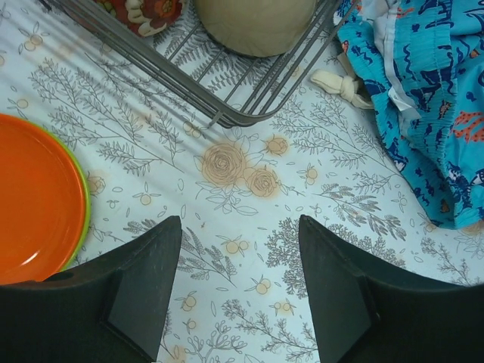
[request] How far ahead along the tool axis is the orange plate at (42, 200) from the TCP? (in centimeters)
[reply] approx. 6.4 cm
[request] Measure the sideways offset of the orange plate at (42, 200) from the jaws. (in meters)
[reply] left by 0.164 m
